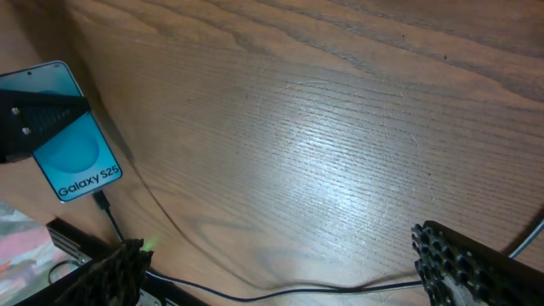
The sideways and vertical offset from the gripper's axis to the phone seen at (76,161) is 22.2 centimeters to the left and 6.8 centimeters down.
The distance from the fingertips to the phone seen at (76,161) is 31.1 centimeters.
